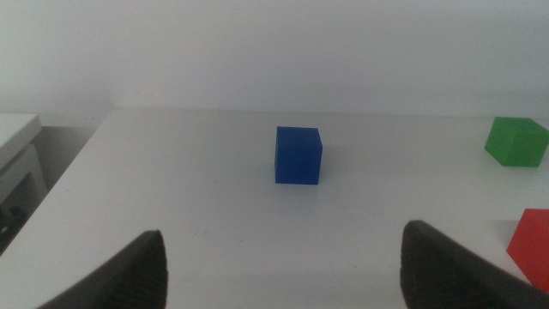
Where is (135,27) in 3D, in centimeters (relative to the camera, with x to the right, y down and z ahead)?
(-21.4, -19.2, 58.1)

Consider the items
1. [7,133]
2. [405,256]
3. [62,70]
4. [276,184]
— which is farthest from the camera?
[62,70]

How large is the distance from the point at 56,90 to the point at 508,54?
2.371ft

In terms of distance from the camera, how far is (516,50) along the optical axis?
61.6 centimetres

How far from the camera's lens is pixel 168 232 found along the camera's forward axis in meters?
0.381

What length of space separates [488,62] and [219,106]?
0.441 meters

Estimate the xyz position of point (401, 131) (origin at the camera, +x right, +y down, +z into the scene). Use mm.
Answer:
(190, -39, 606)

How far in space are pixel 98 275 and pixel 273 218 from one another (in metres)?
0.321

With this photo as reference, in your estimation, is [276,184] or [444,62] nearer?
[276,184]

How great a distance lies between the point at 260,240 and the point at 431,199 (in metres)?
0.208

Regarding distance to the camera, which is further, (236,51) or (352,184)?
(236,51)

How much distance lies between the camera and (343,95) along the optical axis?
644mm

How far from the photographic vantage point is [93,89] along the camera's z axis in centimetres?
62.6

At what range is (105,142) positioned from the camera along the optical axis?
21.41 inches

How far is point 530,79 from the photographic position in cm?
64.0

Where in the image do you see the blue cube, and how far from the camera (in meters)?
(298,154), 0.440 meters

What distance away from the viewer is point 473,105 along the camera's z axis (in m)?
0.660

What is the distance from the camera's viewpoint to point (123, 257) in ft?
0.319
